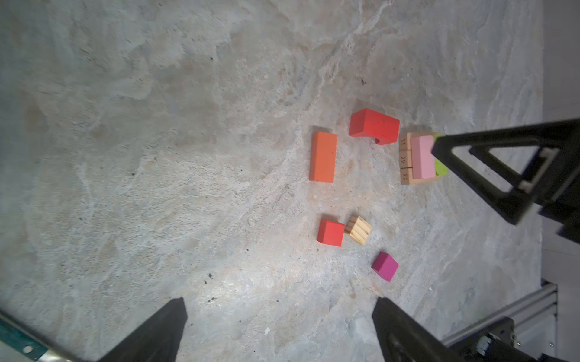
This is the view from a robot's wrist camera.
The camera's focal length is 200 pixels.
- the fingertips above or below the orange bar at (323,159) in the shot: below
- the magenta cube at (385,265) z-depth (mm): 308
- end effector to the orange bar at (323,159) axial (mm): 191
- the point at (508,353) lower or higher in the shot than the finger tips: lower
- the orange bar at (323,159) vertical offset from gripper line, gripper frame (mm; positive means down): -6
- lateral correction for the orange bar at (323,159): right
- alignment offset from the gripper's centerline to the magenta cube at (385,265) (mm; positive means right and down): [164, 144]
